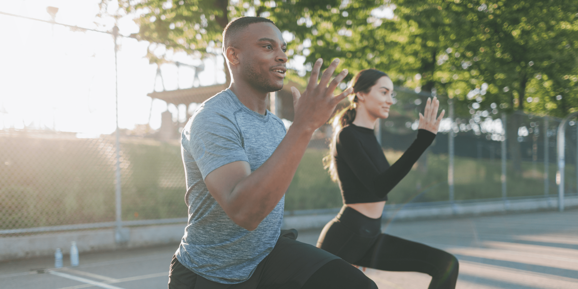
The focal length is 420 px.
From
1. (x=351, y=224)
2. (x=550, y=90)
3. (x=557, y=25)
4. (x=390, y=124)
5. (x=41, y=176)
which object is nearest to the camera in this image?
(x=351, y=224)

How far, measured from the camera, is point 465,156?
1335 centimetres

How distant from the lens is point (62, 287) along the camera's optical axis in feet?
16.2

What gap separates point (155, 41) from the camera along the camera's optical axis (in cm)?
755

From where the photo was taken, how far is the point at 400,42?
15994 mm

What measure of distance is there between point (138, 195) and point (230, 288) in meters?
7.11

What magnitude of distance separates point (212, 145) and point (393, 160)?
10713mm

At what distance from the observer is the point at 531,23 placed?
15.6 m

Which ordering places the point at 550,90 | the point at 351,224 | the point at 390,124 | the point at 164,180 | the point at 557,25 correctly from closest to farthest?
the point at 351,224
the point at 164,180
the point at 390,124
the point at 557,25
the point at 550,90

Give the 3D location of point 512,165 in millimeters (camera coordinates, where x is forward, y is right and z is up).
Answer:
(15299, 8178, -773)

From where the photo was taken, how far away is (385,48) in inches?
470

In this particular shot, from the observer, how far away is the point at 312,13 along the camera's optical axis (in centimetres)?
973

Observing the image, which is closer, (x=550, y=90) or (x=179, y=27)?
(x=179, y=27)

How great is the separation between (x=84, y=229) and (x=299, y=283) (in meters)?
6.55

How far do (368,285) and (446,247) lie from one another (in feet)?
21.6

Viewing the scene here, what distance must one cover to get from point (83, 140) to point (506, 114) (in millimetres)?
14174

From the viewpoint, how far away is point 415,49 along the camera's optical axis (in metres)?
16.3

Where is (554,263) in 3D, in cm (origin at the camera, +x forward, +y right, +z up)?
(640, 406, -182)

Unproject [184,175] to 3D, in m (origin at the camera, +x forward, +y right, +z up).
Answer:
(8.60, -2.16, -0.63)

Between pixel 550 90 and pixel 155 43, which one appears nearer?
pixel 155 43

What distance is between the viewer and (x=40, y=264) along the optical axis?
611 centimetres

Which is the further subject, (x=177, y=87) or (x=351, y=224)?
(x=177, y=87)

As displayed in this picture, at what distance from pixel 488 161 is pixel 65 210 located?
43.0ft
